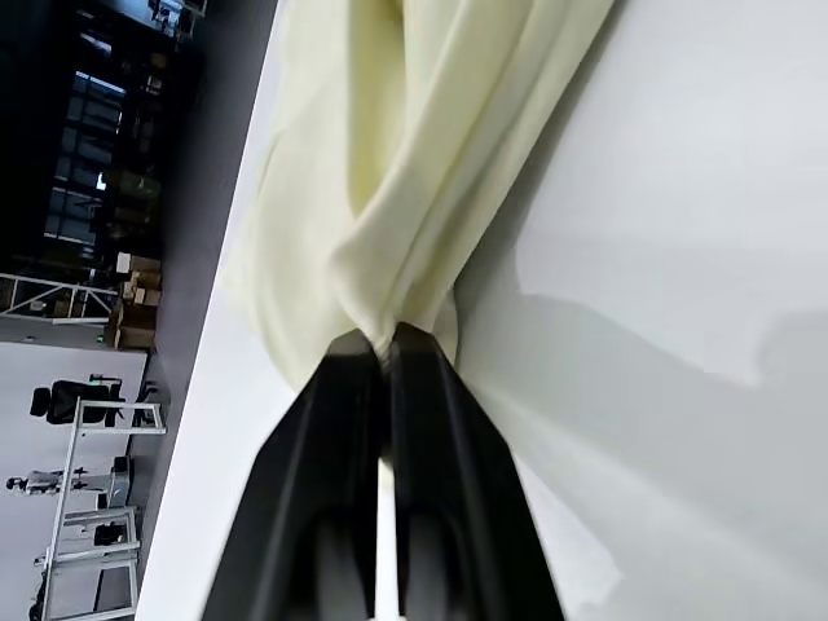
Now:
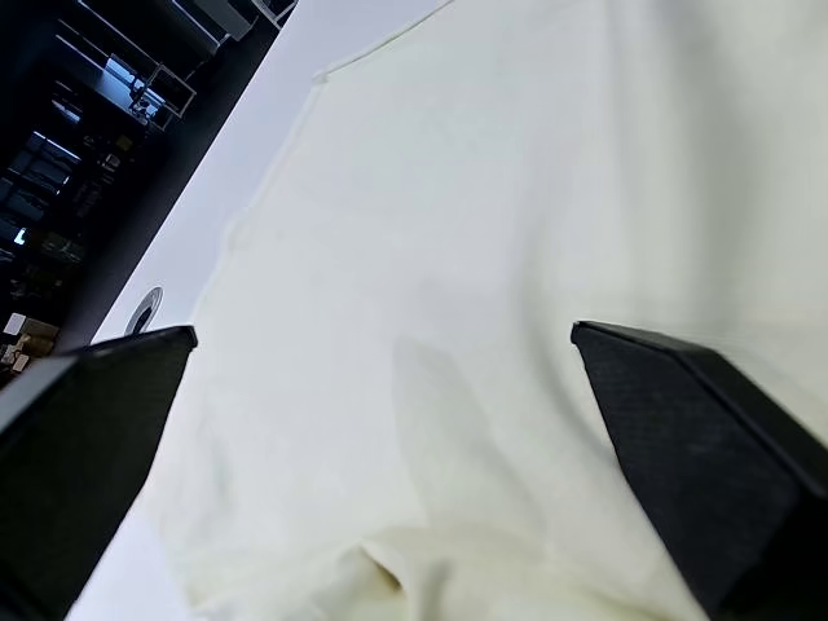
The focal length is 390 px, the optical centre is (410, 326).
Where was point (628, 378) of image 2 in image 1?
on the gripper
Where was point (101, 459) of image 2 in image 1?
on the gripper
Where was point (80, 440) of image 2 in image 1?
on the gripper
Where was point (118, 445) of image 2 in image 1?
on the gripper
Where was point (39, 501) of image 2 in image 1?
on the gripper
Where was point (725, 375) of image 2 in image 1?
on the gripper
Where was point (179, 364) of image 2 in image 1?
on the gripper
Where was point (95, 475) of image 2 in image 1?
on the gripper
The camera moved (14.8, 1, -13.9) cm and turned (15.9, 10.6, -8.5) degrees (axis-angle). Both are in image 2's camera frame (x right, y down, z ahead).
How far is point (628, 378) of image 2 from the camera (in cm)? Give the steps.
Same point in image 1: it moves with the camera, so can't triangulate
Estimated depth ≈ 7.6 cm
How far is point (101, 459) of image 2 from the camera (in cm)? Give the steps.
Same point in image 1: it moves with the camera, so can't triangulate
Estimated depth ≈ 6.6 cm
